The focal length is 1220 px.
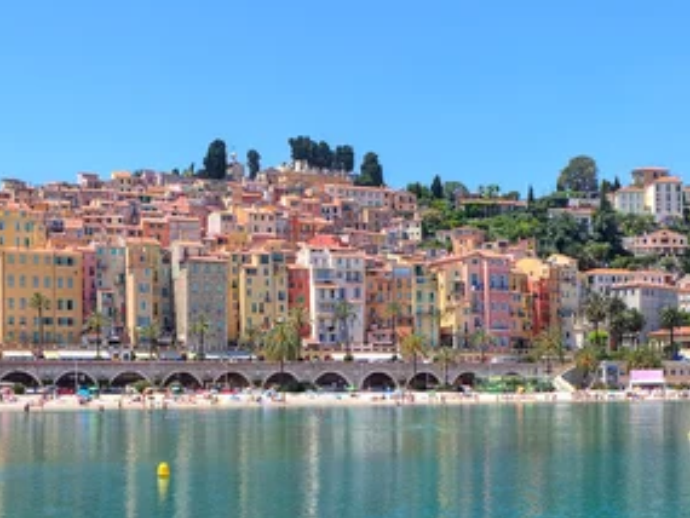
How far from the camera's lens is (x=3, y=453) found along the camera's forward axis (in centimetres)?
5158

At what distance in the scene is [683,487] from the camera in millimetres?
34965

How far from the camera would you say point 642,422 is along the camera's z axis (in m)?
75.7

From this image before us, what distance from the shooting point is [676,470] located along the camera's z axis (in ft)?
133

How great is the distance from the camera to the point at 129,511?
1220 inches

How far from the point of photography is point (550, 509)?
99.4ft

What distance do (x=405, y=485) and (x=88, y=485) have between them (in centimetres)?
1003

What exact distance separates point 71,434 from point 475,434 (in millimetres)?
21786

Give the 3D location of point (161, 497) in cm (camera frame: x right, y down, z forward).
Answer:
(-522, 678, 3433)

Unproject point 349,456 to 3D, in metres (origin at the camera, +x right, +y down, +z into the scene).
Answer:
(0.20, 8.05, 49.11)

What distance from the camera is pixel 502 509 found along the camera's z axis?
30455 millimetres

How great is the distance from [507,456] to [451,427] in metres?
23.0

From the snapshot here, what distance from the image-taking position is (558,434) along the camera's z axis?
63.1m

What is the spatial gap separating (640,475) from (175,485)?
15.0 metres

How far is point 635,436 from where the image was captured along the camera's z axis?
6064cm

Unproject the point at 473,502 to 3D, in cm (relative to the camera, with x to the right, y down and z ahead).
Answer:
(345, 655, 3222)

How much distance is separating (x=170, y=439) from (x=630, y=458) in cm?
2501
